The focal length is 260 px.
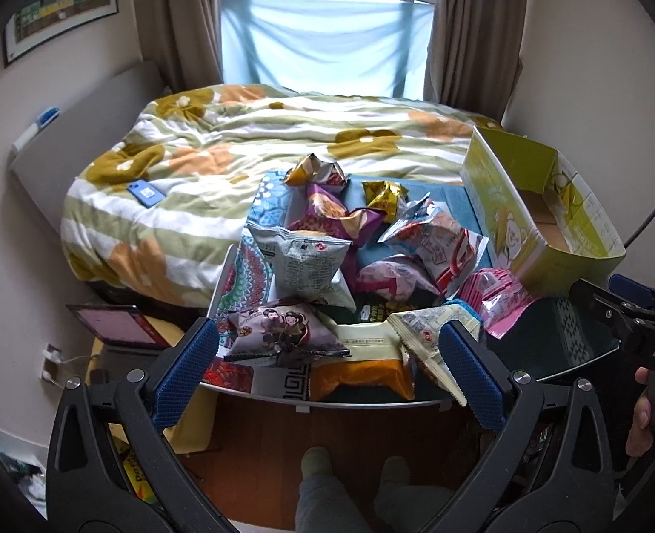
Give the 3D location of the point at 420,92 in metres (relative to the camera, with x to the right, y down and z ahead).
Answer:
(0.579, -1.062, 1.284)

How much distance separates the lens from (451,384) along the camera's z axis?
0.213 meters

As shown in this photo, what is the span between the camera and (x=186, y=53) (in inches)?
35.43

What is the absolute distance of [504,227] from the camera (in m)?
0.328

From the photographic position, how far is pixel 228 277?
349mm

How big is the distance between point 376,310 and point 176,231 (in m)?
0.622

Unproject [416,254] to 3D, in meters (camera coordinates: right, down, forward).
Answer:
(0.116, -0.015, 0.329)

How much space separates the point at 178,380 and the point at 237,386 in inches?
9.02

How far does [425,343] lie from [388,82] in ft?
5.127

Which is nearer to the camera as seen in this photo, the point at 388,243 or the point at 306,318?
the point at 306,318

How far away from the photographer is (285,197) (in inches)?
18.71

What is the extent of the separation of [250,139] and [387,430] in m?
1.223

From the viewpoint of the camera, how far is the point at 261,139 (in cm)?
95.3

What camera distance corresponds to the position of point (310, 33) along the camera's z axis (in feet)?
3.368

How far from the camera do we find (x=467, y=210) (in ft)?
1.490

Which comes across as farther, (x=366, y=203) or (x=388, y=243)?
(x=366, y=203)

